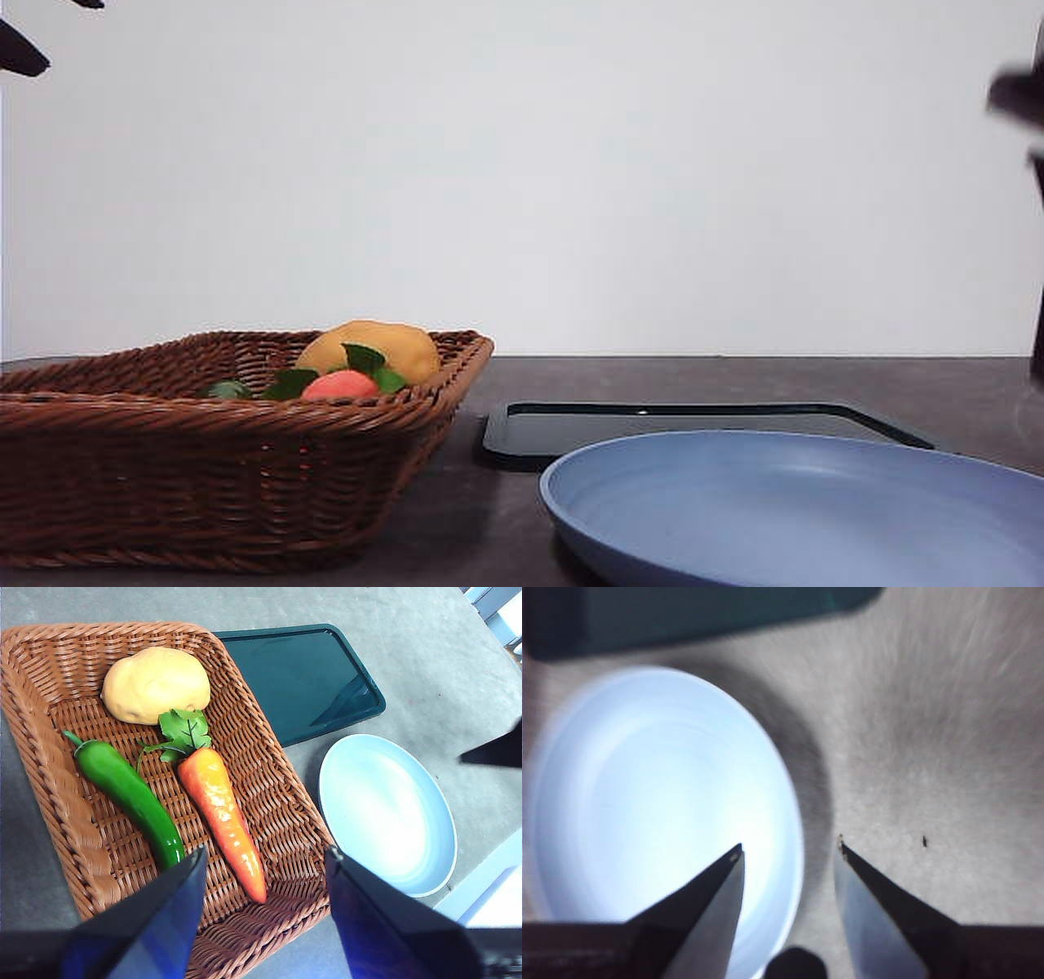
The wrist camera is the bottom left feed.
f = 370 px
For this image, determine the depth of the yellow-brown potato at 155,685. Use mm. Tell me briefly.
Roughly 303 mm from the viewpoint.
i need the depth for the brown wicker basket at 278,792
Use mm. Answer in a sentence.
The depth is 336 mm.
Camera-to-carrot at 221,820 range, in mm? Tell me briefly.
Roughly 307 mm from the viewpoint.
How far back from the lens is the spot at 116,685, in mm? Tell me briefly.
299 mm.
